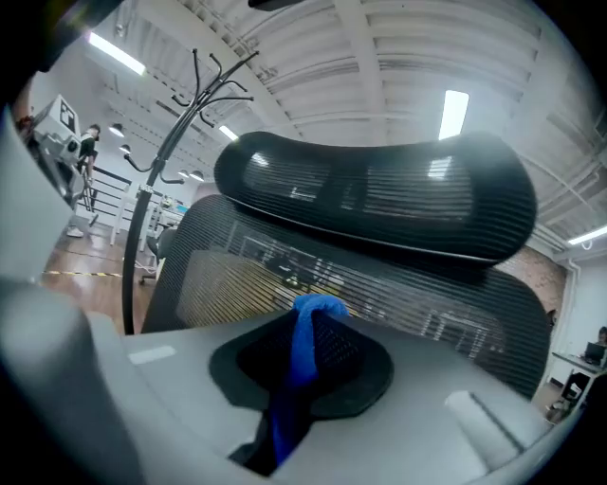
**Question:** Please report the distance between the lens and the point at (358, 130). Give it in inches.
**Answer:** 71.8 inches or so.

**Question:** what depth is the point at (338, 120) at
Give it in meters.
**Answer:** About 1.796 meters.

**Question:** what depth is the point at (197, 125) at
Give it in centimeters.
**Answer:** The depth is 230.6 centimeters.

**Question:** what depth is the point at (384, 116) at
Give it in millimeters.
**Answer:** Roughly 1141 millimeters.

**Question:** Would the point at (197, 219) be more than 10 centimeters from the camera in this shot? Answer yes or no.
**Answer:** yes

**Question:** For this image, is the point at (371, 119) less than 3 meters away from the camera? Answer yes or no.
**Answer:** yes

